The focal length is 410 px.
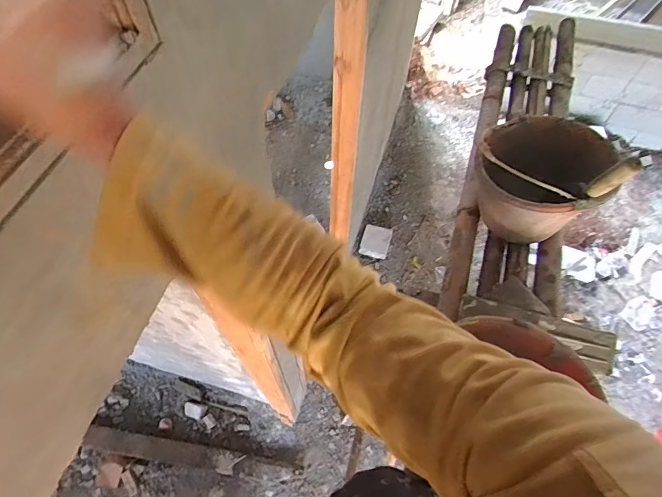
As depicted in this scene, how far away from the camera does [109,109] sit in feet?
0.752

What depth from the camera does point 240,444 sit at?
2.249 meters

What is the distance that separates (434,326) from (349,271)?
0.071 m

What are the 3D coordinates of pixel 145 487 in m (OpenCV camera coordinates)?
(-0.966, 1.249, 2.115)

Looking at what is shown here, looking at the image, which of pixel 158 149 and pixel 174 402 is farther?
pixel 174 402

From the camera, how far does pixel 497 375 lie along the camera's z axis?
9.18 inches

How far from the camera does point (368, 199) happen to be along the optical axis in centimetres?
286.0

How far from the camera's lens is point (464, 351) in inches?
9.88

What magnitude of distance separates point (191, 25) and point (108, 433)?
243.9cm

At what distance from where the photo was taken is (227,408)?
2.301 m

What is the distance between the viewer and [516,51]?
4.131ft

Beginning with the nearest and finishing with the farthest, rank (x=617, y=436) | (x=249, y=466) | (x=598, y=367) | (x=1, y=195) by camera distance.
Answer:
1. (x=617, y=436)
2. (x=1, y=195)
3. (x=598, y=367)
4. (x=249, y=466)

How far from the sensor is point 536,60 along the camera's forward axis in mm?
1264

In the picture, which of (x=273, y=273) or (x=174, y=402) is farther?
(x=174, y=402)

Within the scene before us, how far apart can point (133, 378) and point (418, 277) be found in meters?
1.858

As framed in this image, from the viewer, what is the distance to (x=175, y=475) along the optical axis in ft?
7.065

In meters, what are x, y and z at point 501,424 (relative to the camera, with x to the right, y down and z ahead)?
(0.088, 0.091, 0.210)

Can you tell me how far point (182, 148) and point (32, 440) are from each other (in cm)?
32.0

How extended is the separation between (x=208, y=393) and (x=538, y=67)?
7.228ft

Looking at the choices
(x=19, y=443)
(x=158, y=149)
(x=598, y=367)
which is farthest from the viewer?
(x=598, y=367)

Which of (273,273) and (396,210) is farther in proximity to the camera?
(396,210)

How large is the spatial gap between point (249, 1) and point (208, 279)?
1.405ft

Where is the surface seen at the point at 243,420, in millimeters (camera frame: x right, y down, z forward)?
(-494, 966, 2283)
